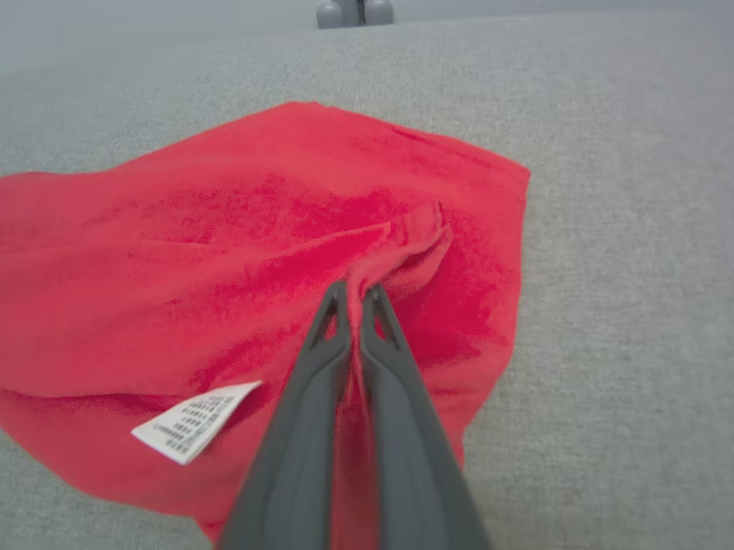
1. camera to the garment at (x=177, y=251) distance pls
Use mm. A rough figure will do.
around 163 mm
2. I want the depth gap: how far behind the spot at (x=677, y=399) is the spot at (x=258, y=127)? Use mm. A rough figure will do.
around 60 mm
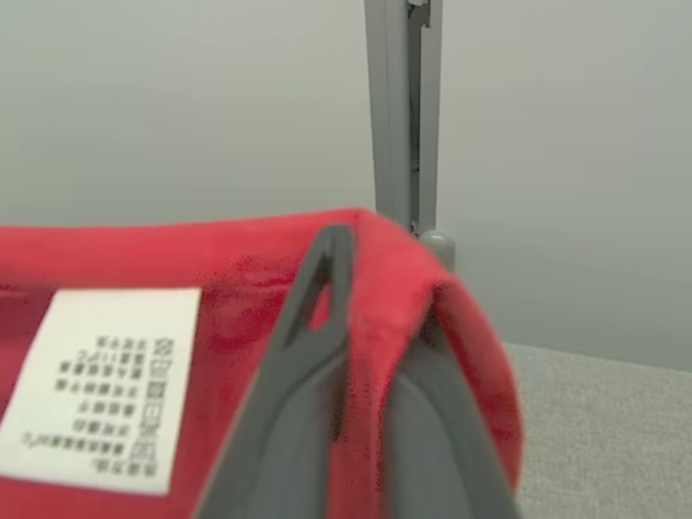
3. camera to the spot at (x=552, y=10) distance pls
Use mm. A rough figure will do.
around 517 mm
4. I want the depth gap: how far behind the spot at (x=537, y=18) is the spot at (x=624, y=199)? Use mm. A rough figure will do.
around 83 mm
